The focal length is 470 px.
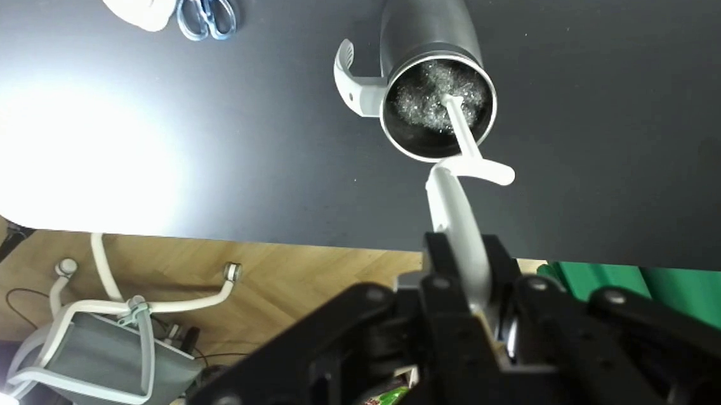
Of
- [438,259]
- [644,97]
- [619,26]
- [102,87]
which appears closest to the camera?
[438,259]

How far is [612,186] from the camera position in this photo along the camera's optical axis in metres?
0.643

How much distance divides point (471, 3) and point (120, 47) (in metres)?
0.416

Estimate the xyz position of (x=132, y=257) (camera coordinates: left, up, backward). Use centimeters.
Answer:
(88.5, -21.4, -185.0)

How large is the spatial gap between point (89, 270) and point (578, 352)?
218.0cm

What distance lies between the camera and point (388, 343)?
0.392 ft

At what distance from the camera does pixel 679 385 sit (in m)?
0.101

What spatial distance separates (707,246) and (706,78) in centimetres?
28.9

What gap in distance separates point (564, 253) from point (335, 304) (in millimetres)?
691

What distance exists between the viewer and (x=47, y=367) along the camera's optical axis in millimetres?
1318

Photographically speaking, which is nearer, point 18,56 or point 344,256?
point 18,56

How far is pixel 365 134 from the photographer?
2.029 ft

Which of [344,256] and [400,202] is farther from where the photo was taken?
[344,256]

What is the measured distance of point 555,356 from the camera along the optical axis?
3.77 inches

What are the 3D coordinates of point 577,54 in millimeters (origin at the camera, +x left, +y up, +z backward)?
(-254, 173, -539)

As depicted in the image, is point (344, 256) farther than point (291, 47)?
Yes

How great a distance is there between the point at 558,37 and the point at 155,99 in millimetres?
499

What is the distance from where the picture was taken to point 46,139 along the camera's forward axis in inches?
25.91

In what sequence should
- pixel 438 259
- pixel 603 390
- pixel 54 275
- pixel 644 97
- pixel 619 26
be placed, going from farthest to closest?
pixel 54 275 → pixel 644 97 → pixel 619 26 → pixel 438 259 → pixel 603 390

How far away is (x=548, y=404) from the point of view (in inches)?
3.34

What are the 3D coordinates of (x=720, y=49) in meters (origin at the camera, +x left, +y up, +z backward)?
(-0.413, 0.176, -0.524)

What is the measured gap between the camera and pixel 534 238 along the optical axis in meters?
0.705

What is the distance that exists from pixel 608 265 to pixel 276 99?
63.0 cm
